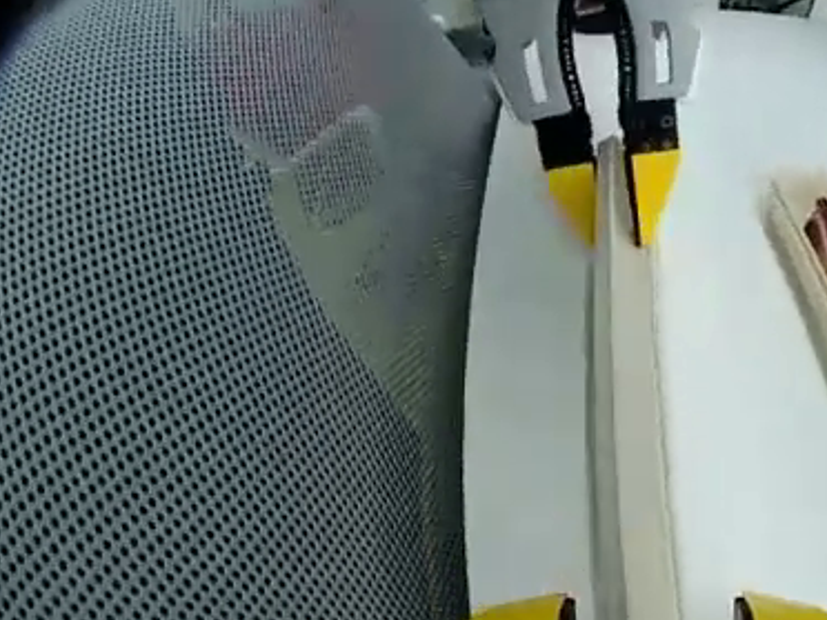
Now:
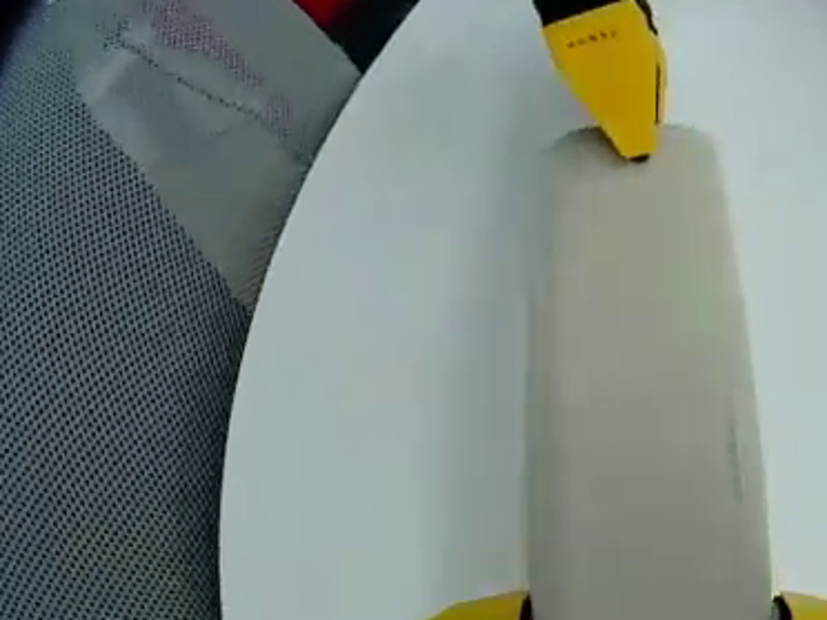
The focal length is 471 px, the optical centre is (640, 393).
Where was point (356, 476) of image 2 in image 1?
[666, 395]
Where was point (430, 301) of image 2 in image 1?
[687, 262]
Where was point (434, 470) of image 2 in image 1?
[742, 377]
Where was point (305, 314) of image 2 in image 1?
[552, 278]
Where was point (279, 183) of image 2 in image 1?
[449, 185]
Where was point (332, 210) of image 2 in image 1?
[541, 201]
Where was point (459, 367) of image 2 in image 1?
[735, 305]
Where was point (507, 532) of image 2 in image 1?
[815, 412]
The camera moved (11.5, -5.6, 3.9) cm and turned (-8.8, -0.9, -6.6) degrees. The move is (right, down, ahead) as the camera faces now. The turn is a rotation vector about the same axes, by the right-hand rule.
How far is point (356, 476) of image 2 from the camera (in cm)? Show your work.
Match in image 1: (666, 395)
Lens distortion: too large to triangulate
Depth by eye ≈ 14.4 cm
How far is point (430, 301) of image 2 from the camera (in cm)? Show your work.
Match in image 1: (687, 262)
Lens distortion: too large to triangulate
Depth by eye ≈ 16.6 cm
